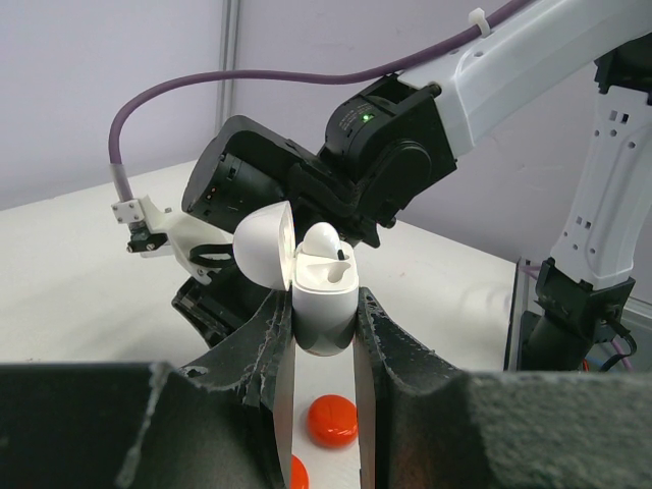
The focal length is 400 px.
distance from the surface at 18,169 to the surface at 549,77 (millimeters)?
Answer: 687
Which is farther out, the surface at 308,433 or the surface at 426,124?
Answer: surface at 308,433
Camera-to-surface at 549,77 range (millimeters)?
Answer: 262
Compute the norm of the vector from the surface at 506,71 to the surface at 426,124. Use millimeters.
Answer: 66
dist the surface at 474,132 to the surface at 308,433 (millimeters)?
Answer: 282
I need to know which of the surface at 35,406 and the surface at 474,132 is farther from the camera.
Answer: surface at 474,132
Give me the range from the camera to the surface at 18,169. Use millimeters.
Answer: 587
